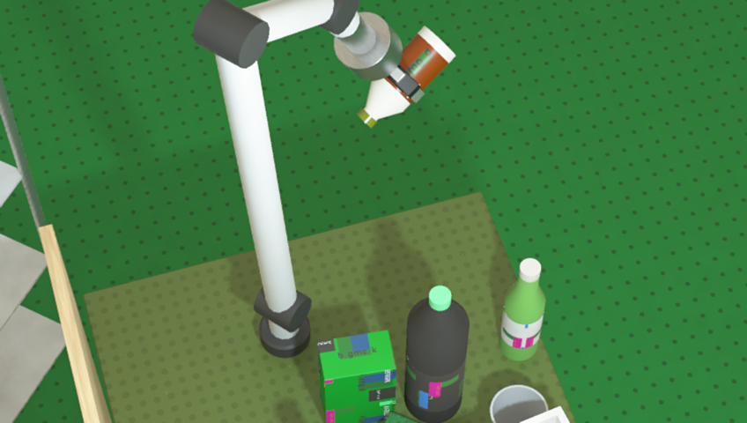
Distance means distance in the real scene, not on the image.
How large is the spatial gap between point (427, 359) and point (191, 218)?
1.291m

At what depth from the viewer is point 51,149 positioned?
360.9 centimetres

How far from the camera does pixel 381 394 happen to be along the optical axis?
7.926 feet

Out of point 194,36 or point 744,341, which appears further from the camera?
point 744,341

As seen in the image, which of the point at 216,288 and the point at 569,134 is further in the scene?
the point at 569,134

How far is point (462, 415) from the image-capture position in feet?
8.193

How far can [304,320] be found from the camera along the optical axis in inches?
98.56

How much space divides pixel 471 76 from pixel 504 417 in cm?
140.1

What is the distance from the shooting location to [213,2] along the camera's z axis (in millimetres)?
1866

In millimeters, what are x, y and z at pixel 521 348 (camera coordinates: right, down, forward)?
(226, 209, 2514)

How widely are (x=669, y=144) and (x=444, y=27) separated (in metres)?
0.586

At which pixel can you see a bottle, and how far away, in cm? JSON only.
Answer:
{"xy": [435, 357], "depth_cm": 231.1}

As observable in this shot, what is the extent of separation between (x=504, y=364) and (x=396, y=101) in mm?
446

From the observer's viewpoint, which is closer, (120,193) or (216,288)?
(216,288)

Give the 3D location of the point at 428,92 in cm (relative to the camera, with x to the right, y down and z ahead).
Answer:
(12.3, -26.5, 369.5)

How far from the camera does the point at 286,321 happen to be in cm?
245.3

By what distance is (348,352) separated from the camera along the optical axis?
7.774ft

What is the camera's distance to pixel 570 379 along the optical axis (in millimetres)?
3308
